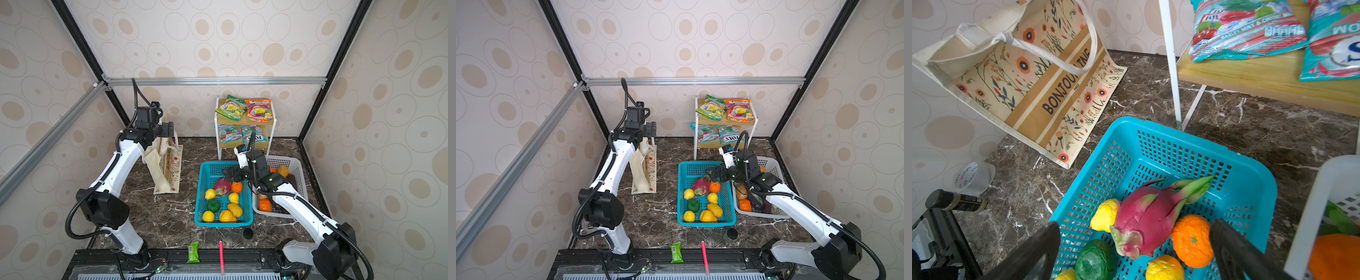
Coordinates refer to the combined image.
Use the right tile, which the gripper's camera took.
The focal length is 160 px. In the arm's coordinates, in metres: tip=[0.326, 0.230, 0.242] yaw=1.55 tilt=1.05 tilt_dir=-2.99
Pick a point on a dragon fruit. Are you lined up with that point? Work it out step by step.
Dragon fruit: pixel (1145, 218)
Where the gripper would land if it went straight down: (1167, 236)
Error right in the picture ≈ -0.026 m
Error up in the picture ≈ 0.020 m
Picture right, in the arm's axes = (cos(yaw), sin(yaw)) = (cos(1.55), sin(1.55)) = (0.021, 1.000)
Picture up, in the arm's axes = (-sin(yaw), cos(yaw)) = (-1.000, 0.021)
Move = error right * picture right + error up * picture up = -0.026 * (0.021, 1.000) + 0.020 * (-1.000, 0.021) = (-0.021, -0.026) m
Goal = tip + move = (0.326, 0.230) + (-0.021, -0.026) = (0.305, 0.204) m
Distance to move = sqrt((-0.021)^2 + (-0.026)^2) = 0.033 m
Lined up (within 0.02 m)? 0.033 >= 0.02, so no
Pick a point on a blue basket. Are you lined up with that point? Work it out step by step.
Blue basket: pixel (1178, 145)
Where the gripper would land if it went straight down: (1167, 236)
Error right in the picture ≈ 0.036 m
Error up in the picture ≈ 0.121 m
Picture right, in the arm's axes = (cos(yaw), sin(yaw)) = (cos(1.55), sin(1.55)) = (0.021, 1.000)
Picture up, in the arm's axes = (-sin(yaw), cos(yaw)) = (-1.000, 0.021)
Move = error right * picture right + error up * picture up = 0.036 * (0.021, 1.000) + 0.121 * (-1.000, 0.021) = (-0.120, 0.039) m
Goal = tip + move = (0.326, 0.230) + (-0.120, 0.039) = (0.206, 0.269) m
Distance to move = sqrt((-0.120)^2 + 0.039^2) = 0.126 m
Lined up (within 0.02 m)? 0.126 >= 0.02, so no
